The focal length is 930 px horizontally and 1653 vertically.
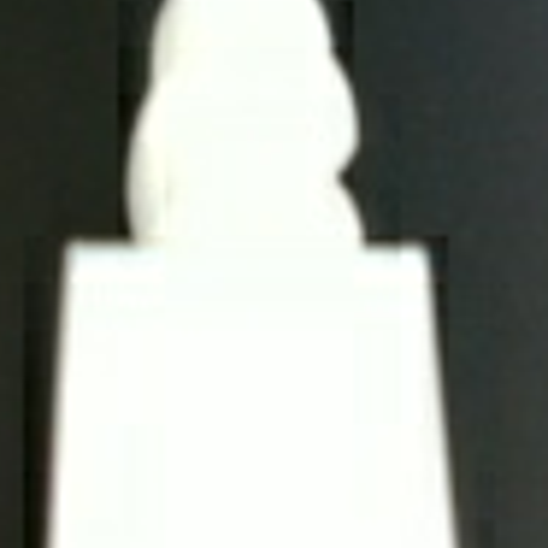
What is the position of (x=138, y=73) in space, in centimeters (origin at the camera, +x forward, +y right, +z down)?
(12.3, -1.8, -1.5)

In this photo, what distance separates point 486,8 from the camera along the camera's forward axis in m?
0.129

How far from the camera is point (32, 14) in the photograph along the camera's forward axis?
0.413 feet

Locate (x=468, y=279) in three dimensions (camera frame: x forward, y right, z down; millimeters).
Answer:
(114, 24, 0)

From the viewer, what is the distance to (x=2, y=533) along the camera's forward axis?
100mm

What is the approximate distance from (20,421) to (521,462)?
0.187ft

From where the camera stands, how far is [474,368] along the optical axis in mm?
110

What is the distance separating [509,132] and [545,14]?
14mm

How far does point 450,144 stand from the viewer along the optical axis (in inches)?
4.76

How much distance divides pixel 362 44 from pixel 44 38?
0.043 meters

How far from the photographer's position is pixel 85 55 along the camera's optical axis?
0.124 metres

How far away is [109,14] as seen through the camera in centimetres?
12.6

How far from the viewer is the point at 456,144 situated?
12.1cm

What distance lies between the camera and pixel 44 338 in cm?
10.9

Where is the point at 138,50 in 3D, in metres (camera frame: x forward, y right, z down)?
(0.124, -0.018, -0.017)

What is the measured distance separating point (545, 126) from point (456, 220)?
16 mm
